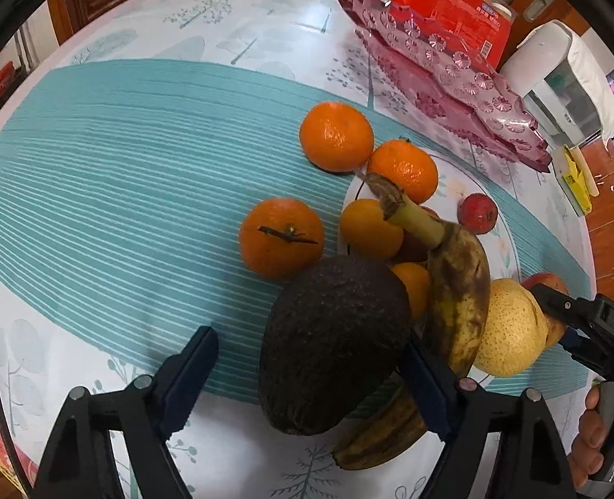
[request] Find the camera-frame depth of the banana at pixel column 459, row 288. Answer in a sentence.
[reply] Its depth is about 9.5 centimeters.
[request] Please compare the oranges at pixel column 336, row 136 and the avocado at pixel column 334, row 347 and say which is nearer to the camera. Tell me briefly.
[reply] Closer: the avocado
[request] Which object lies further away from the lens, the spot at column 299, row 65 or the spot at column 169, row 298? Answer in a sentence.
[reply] The spot at column 299, row 65 is further away.
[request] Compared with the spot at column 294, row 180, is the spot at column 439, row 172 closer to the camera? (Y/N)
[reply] N.
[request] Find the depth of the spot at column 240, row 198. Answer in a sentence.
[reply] I'd say 14.2 centimeters.
